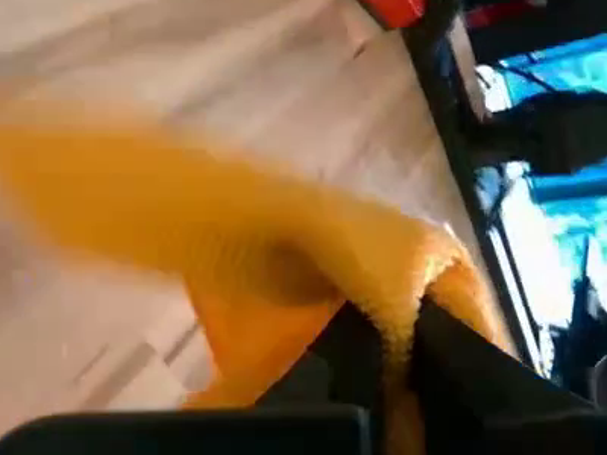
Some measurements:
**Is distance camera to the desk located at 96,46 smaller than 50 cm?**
Yes

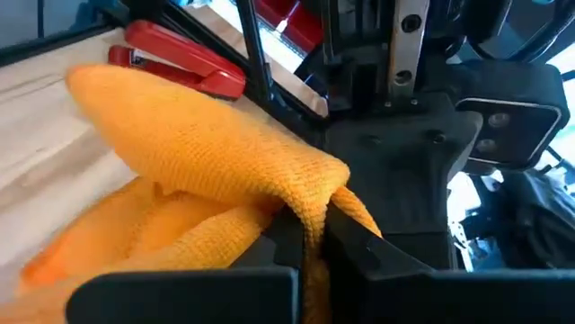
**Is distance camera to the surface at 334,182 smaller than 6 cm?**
No

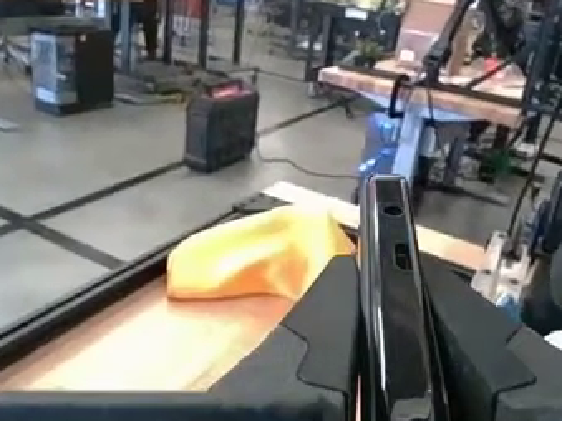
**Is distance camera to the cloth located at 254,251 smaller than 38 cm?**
No

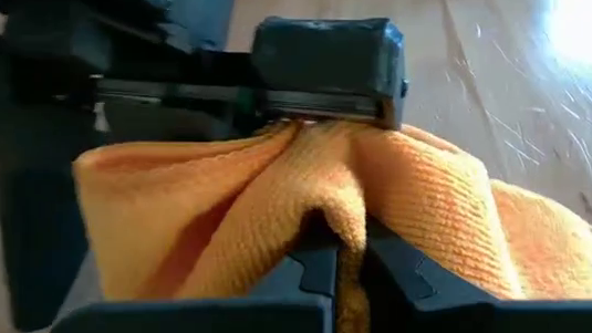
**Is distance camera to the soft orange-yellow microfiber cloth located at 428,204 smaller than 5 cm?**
No

